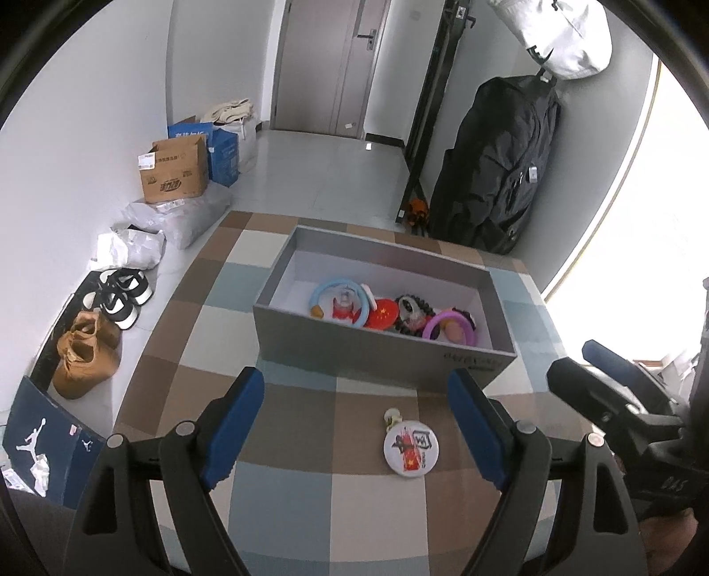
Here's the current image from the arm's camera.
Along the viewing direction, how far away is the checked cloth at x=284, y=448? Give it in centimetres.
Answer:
16.1 centimetres
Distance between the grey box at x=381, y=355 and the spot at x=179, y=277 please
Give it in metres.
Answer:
0.866 metres
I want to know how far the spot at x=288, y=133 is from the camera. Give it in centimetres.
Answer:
204.4 centimetres
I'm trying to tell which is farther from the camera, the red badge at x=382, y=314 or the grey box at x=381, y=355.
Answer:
The red badge
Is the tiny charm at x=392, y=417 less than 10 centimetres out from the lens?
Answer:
No
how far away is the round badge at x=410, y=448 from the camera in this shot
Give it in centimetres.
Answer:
16.8 centimetres
